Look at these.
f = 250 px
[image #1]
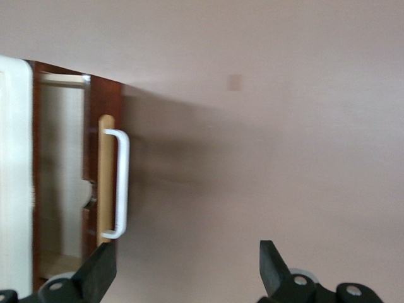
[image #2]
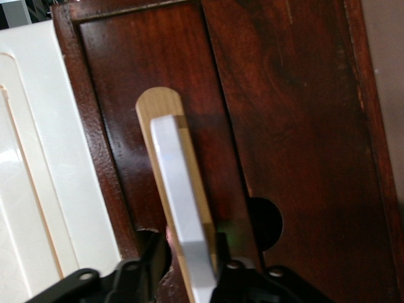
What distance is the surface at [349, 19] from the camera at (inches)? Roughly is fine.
7 in

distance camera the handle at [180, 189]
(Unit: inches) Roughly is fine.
5 in

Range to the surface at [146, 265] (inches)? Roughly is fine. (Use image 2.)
5 in

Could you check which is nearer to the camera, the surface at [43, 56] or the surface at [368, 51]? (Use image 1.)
the surface at [368, 51]

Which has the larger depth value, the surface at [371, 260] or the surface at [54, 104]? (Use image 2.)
the surface at [371, 260]

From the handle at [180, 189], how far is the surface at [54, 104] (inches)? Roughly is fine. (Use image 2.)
4 in

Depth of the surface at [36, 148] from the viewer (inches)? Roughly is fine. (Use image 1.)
13 in

